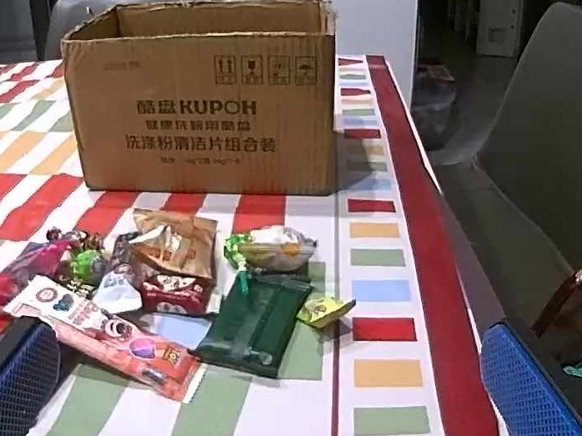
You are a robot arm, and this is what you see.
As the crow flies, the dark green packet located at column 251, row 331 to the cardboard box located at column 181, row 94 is 20.6 centimeters.
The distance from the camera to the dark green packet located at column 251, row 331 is 30.4 centimeters.
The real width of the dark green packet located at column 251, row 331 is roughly 4.8 centimeters.
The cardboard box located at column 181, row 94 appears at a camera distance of 41.8 centimeters.
